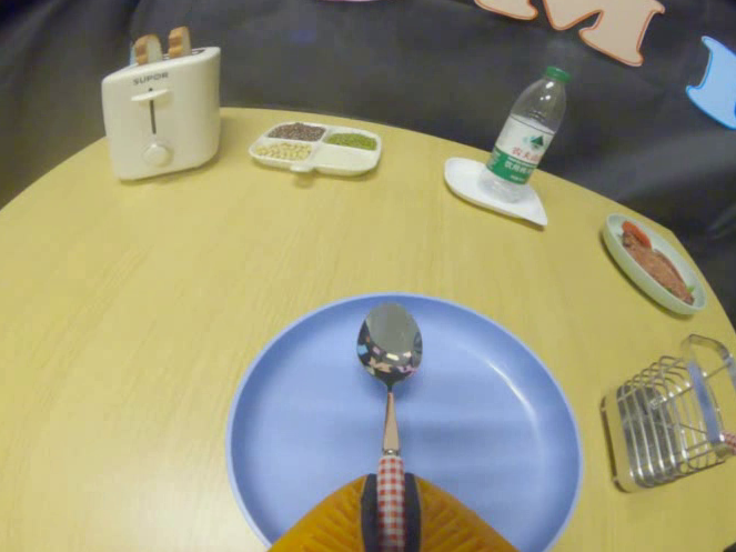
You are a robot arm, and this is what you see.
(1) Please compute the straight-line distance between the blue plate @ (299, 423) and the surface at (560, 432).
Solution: 0.165 metres
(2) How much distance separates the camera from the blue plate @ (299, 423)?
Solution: 0.188 metres
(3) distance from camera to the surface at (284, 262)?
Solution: 0.301 metres
